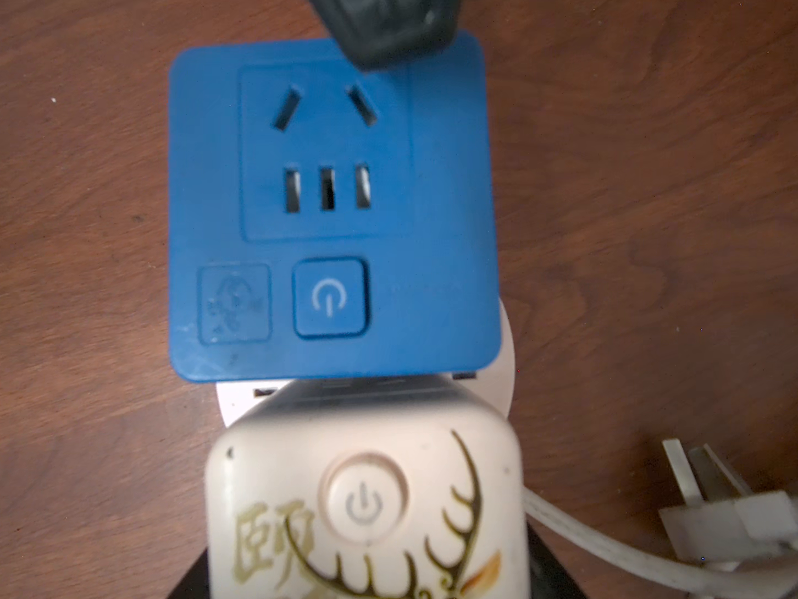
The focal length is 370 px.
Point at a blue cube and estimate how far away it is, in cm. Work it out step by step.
Position in the image: (332, 204)
Edges: (169, 216), (492, 201)
Size in pixels = sqrt((492 - 169)**2 + (216 - 201)**2) = 323 px
Physical size ~ 6.3 cm
Depth = focal length * physical size / size in pixels = 370 * 6.3 / 323 = 7.2 cm
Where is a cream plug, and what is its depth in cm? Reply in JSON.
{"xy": [365, 507], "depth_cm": 5.9}
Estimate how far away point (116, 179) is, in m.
0.154
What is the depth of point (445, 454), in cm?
6.1
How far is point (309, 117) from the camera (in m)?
0.073
